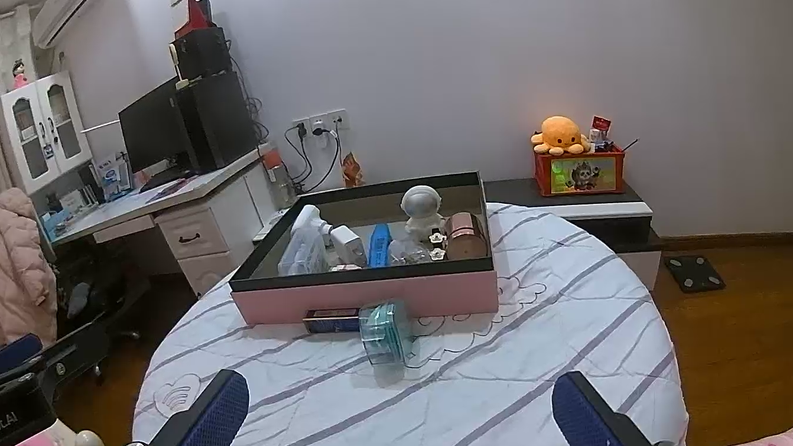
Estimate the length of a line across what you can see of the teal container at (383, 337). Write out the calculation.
Real size ≈ 5.0 cm
Edges: (380, 304), (391, 363)
Apparent size = sqrt((391 - 380)^2 + (363 - 304)^2) = 60 px
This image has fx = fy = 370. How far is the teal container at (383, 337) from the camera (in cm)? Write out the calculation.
Distance = focal length * real size / apparent size = 370 * 5.0 / 60 = 30.8 cm
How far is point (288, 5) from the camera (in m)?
1.151
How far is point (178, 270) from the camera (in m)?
2.125
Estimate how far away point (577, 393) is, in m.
0.091
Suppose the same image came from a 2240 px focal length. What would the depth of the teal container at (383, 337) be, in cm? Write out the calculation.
Distance = focal length * real size / apparent size = 2240 * 5.0 / 60 = 186.7 cm
